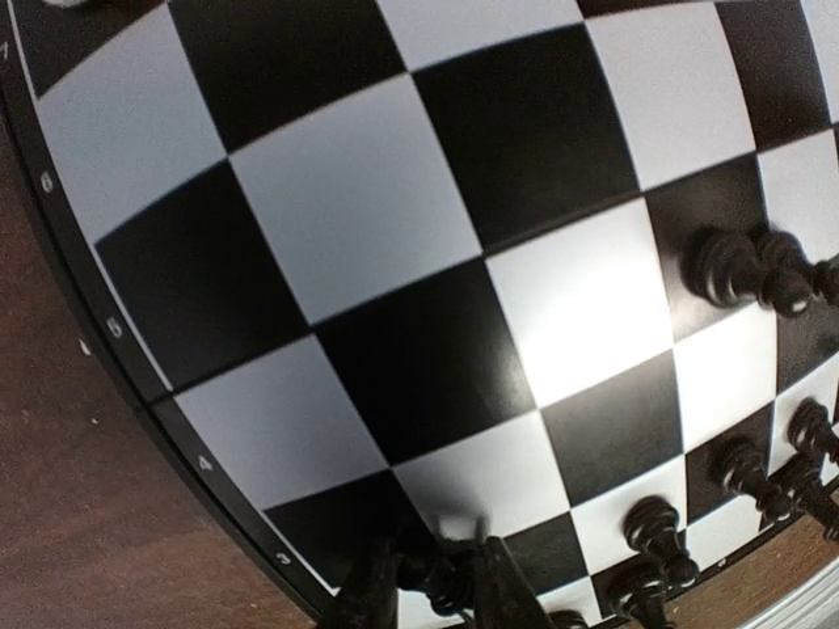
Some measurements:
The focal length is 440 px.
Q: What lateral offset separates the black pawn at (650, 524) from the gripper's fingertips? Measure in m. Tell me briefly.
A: 0.054 metres to the right.
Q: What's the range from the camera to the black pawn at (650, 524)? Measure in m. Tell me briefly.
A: 0.094 metres from the camera.
